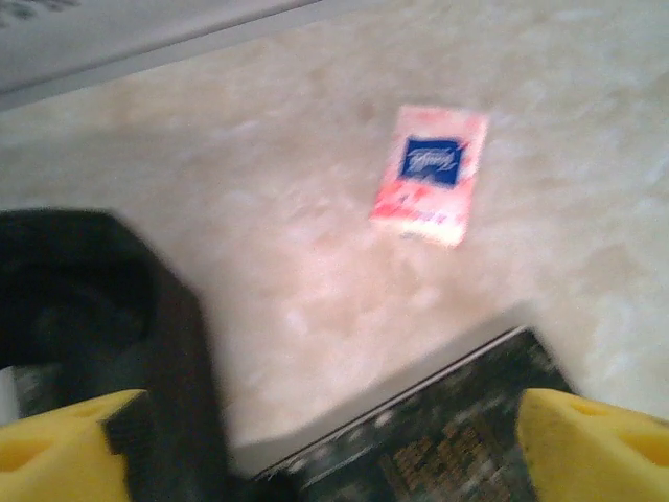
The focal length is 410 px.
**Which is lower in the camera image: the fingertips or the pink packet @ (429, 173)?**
the fingertips

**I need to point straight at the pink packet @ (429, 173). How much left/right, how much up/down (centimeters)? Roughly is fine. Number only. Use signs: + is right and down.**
[5, -1]

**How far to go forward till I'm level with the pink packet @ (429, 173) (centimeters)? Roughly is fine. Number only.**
16

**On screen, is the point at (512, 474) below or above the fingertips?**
below

